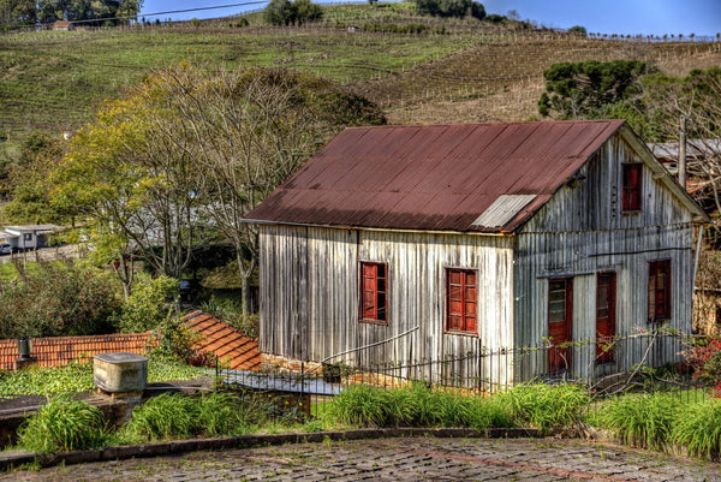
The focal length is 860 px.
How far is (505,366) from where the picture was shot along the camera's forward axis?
16.7 m

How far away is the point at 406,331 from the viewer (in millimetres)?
18359

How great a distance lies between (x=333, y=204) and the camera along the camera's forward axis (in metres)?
20.2

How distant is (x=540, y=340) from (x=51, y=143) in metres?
32.0

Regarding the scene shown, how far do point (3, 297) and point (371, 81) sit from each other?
55.0m

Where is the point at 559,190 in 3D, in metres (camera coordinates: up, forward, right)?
(1.01, 17.17, 3.96)

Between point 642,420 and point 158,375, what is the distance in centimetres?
943

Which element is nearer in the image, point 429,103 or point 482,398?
point 482,398

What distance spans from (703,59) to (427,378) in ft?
195

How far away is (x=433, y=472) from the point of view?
31.0ft

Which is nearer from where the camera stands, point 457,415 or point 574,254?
point 457,415

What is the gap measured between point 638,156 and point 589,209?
2.14 m

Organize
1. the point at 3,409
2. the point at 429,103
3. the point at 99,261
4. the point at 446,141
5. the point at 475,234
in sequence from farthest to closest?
the point at 429,103 > the point at 99,261 > the point at 446,141 > the point at 475,234 > the point at 3,409

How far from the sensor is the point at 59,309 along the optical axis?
74.0ft

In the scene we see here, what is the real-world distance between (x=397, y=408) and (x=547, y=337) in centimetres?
639

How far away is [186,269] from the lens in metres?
33.5

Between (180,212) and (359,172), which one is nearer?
(359,172)

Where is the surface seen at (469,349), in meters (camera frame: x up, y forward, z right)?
(-2.17, 17.30, 2.18)

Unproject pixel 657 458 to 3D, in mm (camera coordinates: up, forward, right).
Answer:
(-2754, 10914, 3765)

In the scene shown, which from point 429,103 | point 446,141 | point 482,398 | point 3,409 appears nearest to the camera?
point 3,409

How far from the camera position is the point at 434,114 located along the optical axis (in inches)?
2473

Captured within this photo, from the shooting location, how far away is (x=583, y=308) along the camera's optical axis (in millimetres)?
18016

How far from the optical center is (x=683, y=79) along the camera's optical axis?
5072 centimetres
